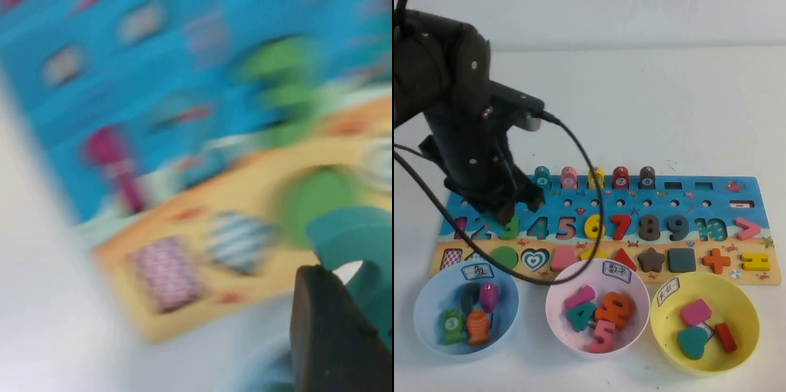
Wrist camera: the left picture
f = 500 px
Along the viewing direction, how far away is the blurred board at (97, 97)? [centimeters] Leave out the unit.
21.6
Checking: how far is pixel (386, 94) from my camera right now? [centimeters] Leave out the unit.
21.3
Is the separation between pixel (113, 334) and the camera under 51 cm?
yes
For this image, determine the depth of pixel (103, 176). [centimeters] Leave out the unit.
22.6
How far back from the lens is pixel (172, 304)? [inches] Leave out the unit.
9.6
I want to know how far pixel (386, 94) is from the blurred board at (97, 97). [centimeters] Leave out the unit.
12.4
